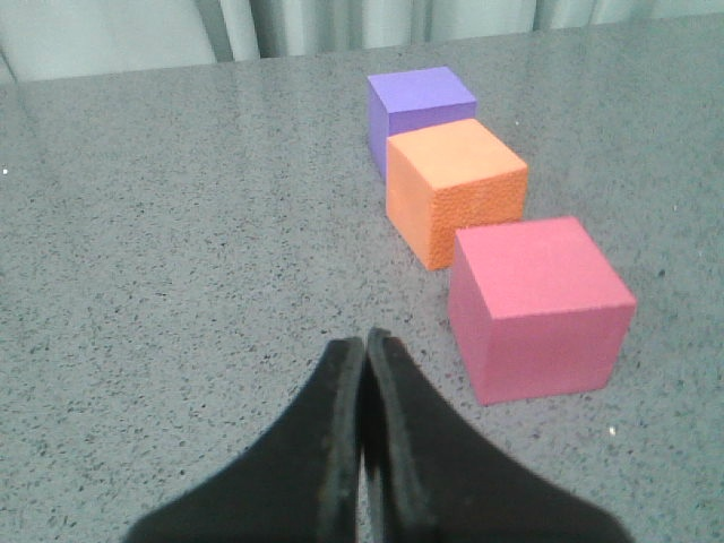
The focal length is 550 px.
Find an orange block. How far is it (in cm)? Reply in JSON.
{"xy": [456, 178], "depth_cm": 29.6}
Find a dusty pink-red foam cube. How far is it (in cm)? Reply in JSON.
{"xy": [541, 308], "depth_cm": 22.1}
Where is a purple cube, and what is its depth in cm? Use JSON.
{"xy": [419, 98], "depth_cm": 37.2}
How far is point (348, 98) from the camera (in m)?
0.51
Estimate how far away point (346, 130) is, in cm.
46.4
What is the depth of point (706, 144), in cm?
42.3
